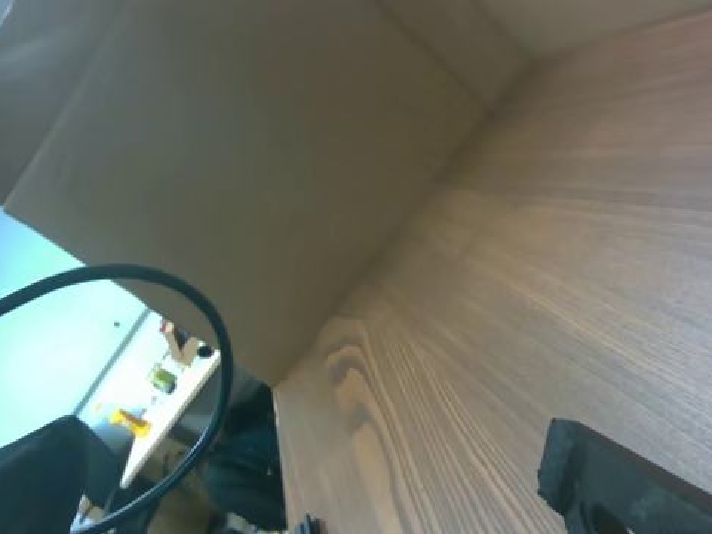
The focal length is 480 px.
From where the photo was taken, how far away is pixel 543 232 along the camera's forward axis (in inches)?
22.24

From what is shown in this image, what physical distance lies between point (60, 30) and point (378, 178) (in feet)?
1.941

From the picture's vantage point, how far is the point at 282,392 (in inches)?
35.69

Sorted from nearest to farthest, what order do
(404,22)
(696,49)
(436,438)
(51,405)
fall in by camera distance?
(436,438), (696,49), (404,22), (51,405)

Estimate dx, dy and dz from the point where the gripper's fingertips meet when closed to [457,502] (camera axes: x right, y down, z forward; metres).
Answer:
(0.097, 0.175, 0.338)

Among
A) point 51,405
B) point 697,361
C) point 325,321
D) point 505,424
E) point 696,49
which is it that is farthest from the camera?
point 51,405

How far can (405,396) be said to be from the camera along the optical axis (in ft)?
1.921

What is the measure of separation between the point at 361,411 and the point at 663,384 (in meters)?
0.378

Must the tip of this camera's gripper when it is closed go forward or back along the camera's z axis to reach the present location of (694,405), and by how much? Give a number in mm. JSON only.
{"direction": "forward", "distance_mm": 234}

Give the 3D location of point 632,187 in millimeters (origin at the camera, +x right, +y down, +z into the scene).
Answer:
(274, -79, 494)

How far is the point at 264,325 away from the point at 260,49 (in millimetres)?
493

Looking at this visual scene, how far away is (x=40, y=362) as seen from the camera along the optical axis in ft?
7.714

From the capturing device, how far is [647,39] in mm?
629

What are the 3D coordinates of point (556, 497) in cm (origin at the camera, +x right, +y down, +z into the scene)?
(3.9, 4.5, 9.5)

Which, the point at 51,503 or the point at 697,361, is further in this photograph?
the point at 697,361

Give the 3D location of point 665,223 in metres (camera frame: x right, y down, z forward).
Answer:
(0.270, -0.038, 0.438)

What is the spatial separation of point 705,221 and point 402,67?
567 mm

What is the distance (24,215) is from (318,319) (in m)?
0.561

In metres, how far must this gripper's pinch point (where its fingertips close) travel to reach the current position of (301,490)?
0.622

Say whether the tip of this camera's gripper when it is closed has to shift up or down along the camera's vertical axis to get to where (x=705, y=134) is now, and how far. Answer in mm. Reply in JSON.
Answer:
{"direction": "up", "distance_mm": 157}

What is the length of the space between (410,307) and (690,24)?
1.560 ft

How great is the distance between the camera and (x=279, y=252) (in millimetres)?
884

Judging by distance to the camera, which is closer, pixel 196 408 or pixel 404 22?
pixel 404 22

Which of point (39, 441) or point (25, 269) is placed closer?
point (39, 441)

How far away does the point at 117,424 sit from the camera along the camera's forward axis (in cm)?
211.4

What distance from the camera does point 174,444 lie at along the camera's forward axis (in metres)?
2.460

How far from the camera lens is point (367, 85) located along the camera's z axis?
2.738 ft
